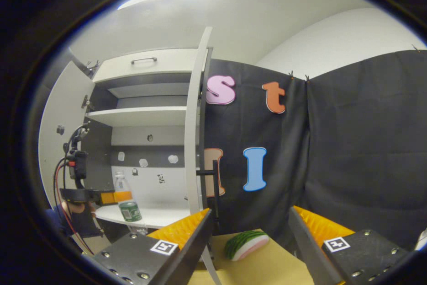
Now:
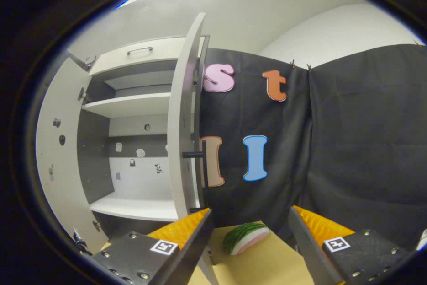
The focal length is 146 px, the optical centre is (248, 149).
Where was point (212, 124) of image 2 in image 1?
[214, 136]
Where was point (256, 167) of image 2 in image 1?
[256, 178]
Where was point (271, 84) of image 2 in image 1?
[270, 96]
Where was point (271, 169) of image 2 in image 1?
[270, 180]
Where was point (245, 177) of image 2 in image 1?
[245, 187]
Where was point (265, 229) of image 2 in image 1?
[264, 236]
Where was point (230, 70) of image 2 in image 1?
[231, 82]
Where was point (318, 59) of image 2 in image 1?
[317, 69]
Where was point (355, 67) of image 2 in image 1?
[352, 78]
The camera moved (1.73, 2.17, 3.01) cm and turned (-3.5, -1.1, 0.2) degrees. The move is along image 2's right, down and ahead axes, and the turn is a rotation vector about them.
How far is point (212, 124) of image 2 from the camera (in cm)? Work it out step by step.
In image 1: (214, 136)
Lens distortion: too large to triangulate
Estimated depth ≈ 78.3 cm
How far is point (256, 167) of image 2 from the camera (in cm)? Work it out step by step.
In image 1: (256, 178)
Lens distortion: too large to triangulate
Estimated depth ≈ 89.4 cm
